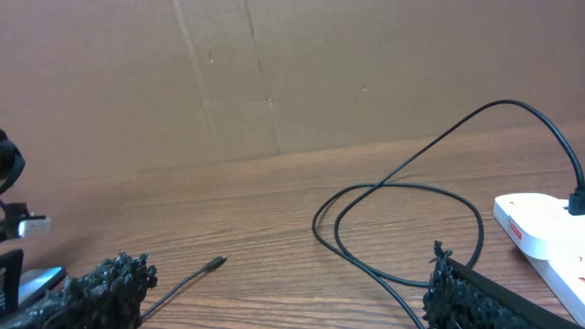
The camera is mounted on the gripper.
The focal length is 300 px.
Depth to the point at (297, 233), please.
15.9 inches
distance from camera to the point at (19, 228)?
15.3 inches
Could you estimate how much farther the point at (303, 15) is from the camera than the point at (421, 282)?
9.7 inches
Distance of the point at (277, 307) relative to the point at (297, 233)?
4.5 inches
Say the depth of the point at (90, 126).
28.4 inches
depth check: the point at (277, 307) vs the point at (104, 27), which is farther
the point at (104, 27)
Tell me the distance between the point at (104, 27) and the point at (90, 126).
9.6 inches
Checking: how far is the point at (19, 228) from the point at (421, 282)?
19.7 inches
